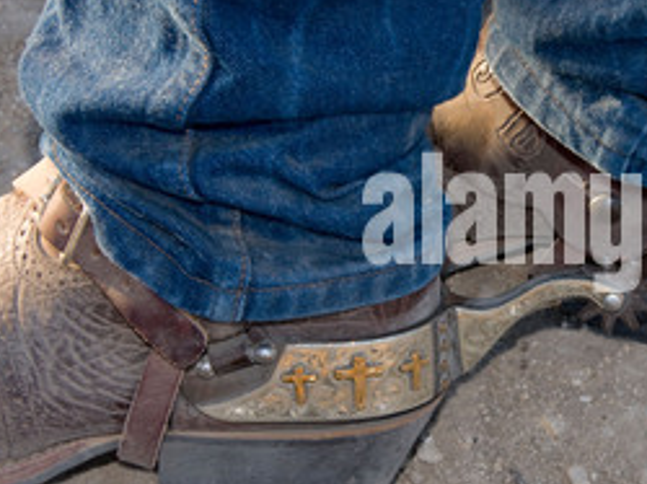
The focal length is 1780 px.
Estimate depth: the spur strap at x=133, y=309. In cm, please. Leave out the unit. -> 51.5
